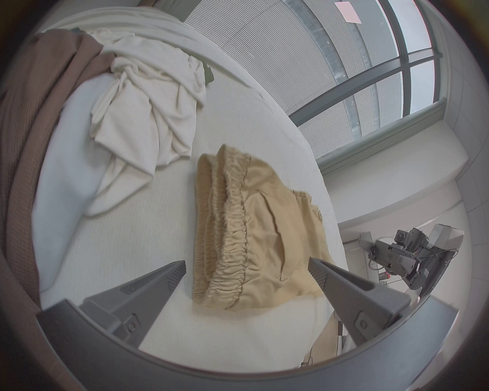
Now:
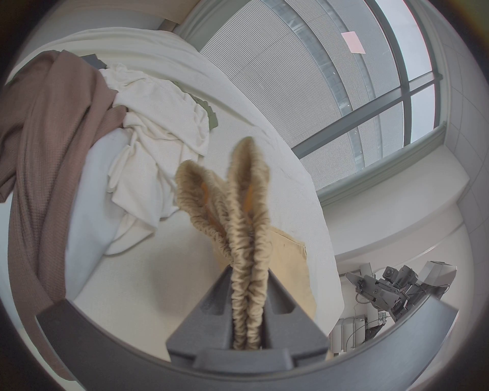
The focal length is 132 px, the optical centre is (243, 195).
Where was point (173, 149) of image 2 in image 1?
[169, 89]
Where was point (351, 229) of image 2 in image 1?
[350, 198]
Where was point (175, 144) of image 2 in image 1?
[171, 84]
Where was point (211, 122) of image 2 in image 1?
[207, 75]
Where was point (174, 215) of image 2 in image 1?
[174, 164]
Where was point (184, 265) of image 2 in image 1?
[190, 223]
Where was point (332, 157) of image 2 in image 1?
[330, 124]
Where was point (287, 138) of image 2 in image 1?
[282, 106]
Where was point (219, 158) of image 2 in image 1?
[218, 111]
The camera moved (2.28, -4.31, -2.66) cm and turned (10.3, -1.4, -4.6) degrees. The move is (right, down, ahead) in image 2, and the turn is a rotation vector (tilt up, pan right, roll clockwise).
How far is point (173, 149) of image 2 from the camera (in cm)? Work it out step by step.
Same point in image 1: (169, 89)
Lens distortion: too large to triangulate
Depth by eye ≈ 16.3 cm
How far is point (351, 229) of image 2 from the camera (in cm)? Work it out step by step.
Same point in image 1: (350, 198)
Lens distortion: too large to triangulate
Depth by eye ≈ 153.5 cm
